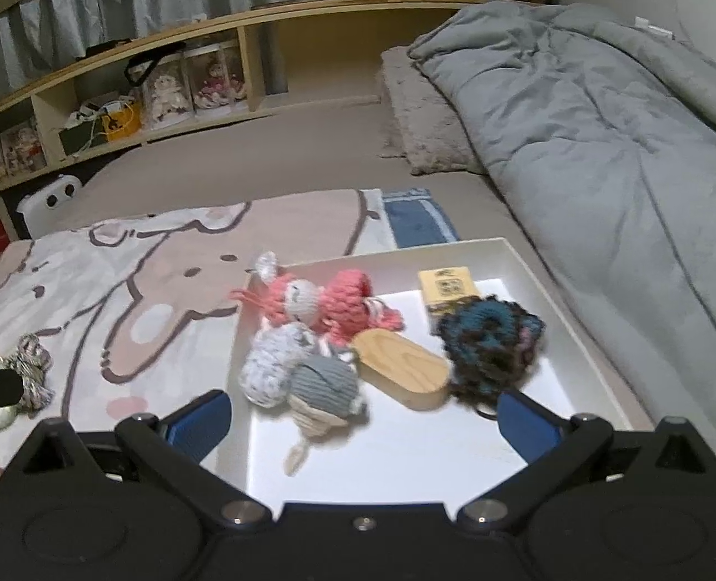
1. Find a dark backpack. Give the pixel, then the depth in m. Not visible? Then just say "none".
none
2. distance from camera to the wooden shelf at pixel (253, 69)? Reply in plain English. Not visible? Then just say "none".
Roughly 0.979 m.
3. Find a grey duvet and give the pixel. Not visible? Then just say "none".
(636, 156)
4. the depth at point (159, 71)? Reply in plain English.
About 0.961 m from the camera.
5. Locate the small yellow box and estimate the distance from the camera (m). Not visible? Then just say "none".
(448, 286), 0.382 m
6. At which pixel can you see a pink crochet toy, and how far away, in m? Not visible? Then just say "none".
(325, 297), 0.364 m
